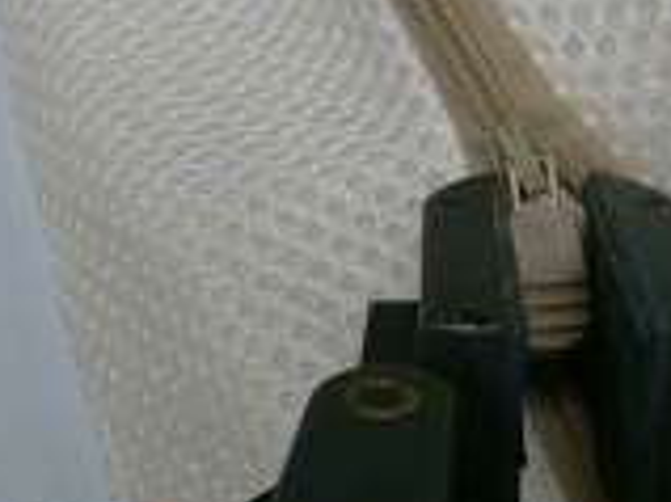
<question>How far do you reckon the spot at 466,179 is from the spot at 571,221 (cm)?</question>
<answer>1.2</answer>
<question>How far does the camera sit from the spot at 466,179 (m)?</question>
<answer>0.096</answer>
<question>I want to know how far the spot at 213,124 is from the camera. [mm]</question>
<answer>141</answer>
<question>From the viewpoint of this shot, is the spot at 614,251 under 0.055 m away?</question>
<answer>no</answer>
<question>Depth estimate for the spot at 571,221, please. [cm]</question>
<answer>9.3</answer>
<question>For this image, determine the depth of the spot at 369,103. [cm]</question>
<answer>11.8</answer>
